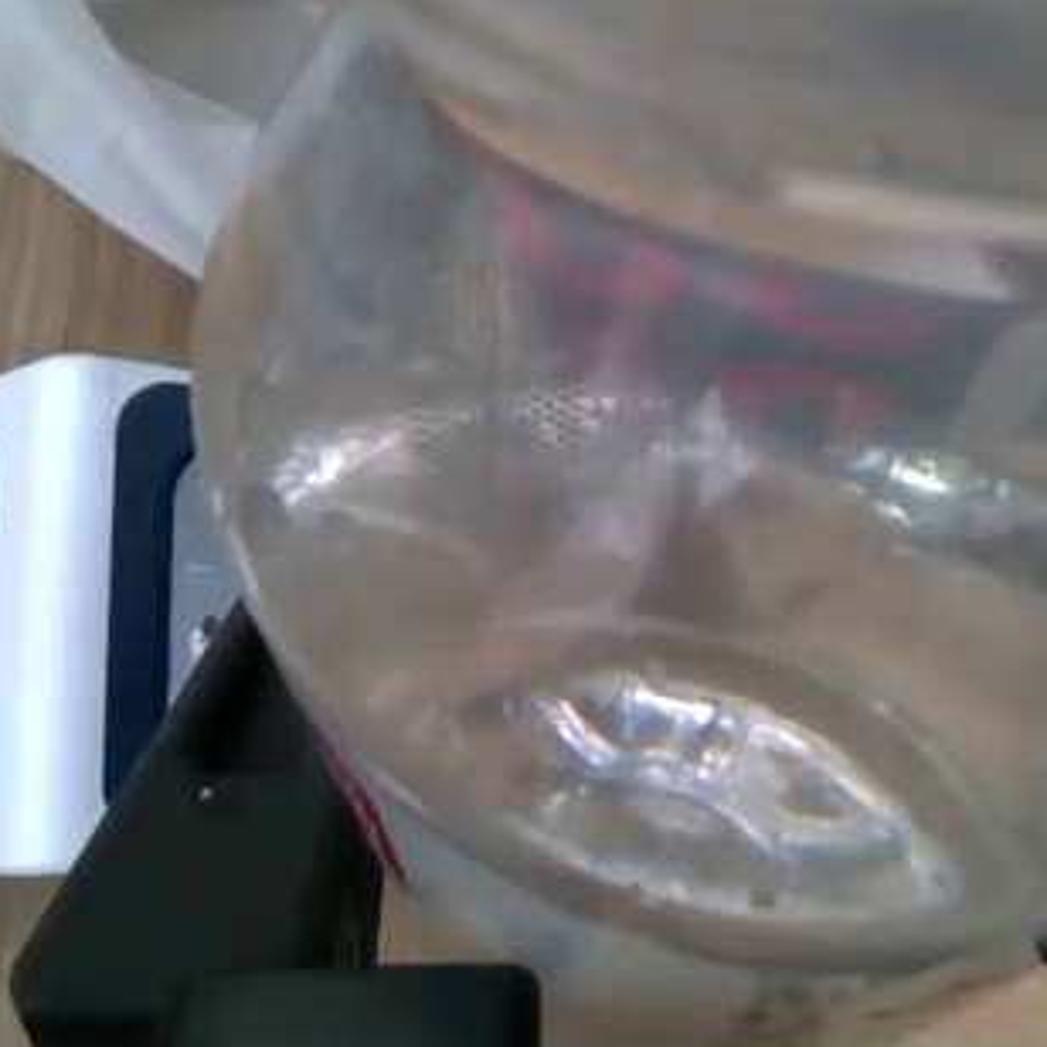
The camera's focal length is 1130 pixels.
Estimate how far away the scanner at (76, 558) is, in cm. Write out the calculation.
True size ≈ 9.2 cm
Endpoints: (55, 873), (90, 354)
Apparent size = sqrt((90 - 55)^2 + (873 - 354)^2) = 520 px
Depth = focal length * true size / apparent size = 1130 * 9.2 / 520 = 20.0 cm
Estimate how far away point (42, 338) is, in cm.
25.4
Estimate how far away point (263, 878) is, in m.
0.072
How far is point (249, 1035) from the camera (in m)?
0.063
